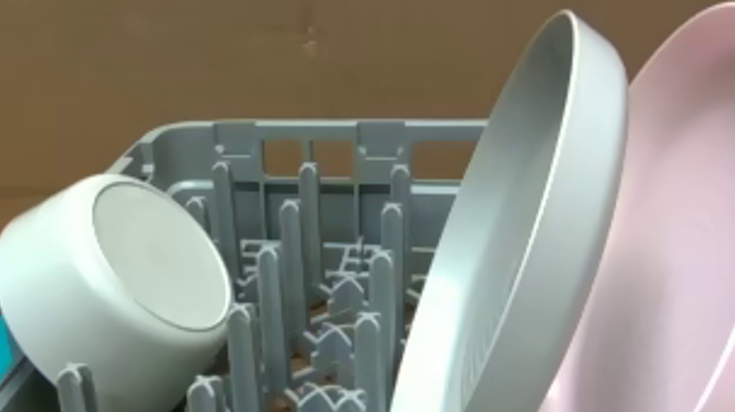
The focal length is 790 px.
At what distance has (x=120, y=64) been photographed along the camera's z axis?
0.627 m

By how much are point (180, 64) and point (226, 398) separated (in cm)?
33.7

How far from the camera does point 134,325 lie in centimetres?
30.5

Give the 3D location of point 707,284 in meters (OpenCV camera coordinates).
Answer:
(0.109, 0.026, 0.285)

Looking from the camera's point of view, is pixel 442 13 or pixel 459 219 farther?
pixel 442 13

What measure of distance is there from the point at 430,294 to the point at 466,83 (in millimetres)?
258

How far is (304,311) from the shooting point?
0.444 m

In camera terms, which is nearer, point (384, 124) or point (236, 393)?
point (236, 393)

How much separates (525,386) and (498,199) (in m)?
0.158

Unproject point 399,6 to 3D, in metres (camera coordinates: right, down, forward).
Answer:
(0.019, -0.143, 0.582)

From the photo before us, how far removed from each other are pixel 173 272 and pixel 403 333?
0.159 m

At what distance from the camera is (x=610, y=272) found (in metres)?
0.349

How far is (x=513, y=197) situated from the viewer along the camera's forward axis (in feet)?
1.169

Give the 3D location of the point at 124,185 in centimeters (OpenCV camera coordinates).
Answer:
(-11.2, -1.0, 35.3)

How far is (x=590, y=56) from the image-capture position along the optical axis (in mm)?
238

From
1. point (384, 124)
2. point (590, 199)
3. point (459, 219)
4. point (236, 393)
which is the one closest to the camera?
point (590, 199)

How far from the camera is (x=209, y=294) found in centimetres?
35.3

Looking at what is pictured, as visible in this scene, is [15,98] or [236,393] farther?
[15,98]

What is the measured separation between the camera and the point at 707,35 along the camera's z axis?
29.8cm

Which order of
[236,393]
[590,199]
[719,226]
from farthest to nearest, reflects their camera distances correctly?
1. [236,393]
2. [719,226]
3. [590,199]

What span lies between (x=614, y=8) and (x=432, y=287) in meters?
0.283

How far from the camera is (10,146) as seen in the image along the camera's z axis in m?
0.673

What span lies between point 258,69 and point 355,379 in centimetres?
29.8
